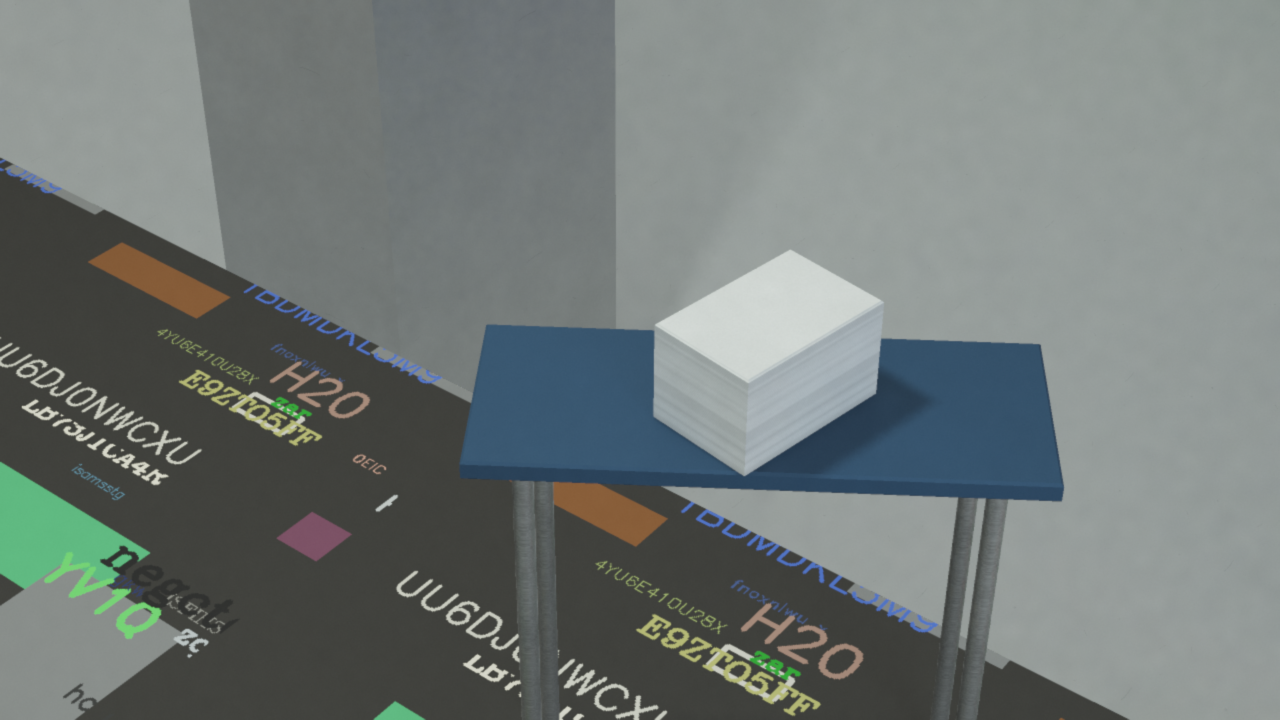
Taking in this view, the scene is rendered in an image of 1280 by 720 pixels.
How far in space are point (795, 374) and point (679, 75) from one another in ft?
6.654

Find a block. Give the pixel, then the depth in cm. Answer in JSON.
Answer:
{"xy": [766, 360], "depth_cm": 68.7}

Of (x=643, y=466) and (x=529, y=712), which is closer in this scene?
(x=643, y=466)

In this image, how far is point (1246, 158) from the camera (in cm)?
253.3

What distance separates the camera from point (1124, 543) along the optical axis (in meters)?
1.977

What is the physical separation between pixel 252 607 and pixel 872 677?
0.282m

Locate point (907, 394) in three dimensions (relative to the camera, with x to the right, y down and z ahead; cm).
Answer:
(9.4, 1.2, 74.0)

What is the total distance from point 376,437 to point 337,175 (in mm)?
697

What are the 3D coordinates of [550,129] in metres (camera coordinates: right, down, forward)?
(-0.078, -0.202, 1.835)

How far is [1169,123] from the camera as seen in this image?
8.526 feet

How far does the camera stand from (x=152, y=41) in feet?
9.046

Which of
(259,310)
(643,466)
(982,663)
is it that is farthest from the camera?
(259,310)

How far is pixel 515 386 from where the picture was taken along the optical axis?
0.742 meters

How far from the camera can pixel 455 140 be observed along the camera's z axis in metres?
1.730

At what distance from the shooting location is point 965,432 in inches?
28.45

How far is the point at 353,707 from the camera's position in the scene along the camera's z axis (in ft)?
2.967

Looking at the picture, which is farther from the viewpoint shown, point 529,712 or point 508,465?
point 529,712

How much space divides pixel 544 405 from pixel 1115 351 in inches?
62.21
